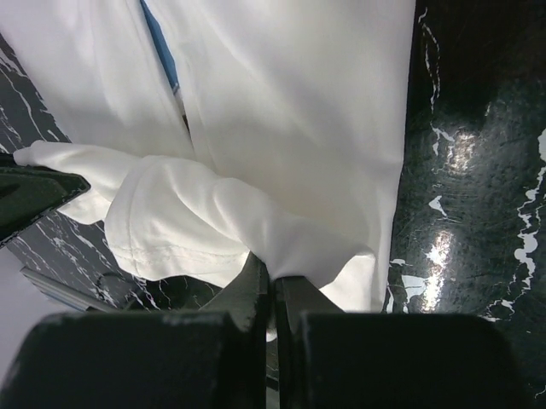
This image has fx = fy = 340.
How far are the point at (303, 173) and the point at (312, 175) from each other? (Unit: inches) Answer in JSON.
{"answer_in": 0.2}
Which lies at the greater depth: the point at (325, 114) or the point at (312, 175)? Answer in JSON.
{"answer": "point at (312, 175)"}
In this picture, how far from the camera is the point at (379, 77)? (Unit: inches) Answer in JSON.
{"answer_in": 4.7}
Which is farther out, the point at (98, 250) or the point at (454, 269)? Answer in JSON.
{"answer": "point at (98, 250)"}
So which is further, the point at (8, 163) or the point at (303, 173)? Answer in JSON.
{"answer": "point at (8, 163)"}
